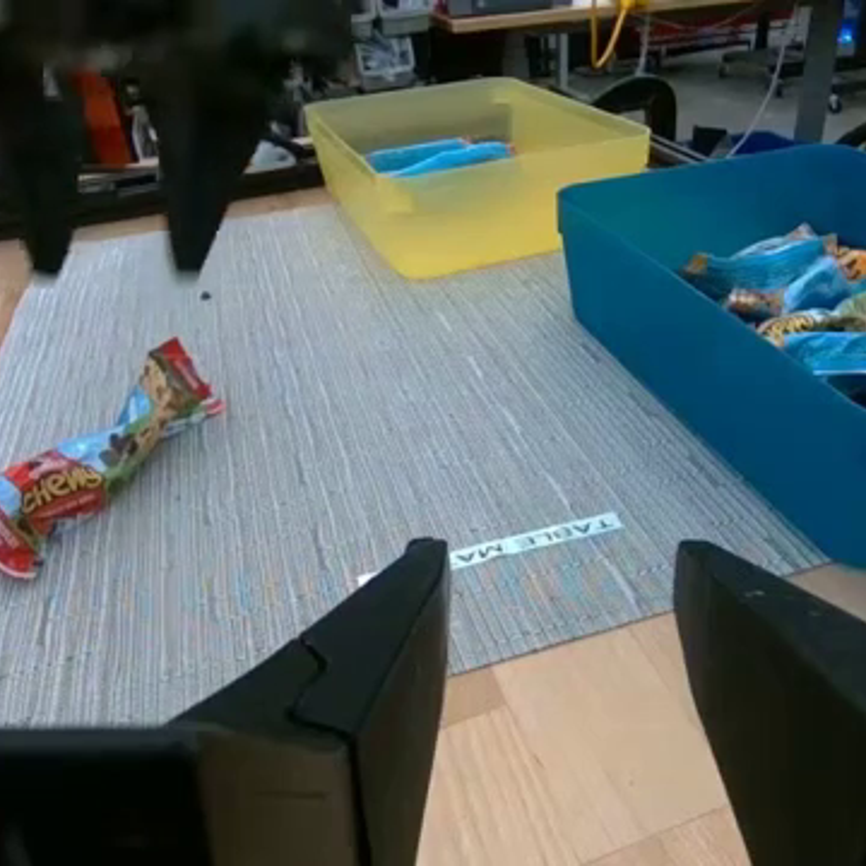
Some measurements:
The separation between the fingertips and the blue tray @ (847, 446) measures 170mm.
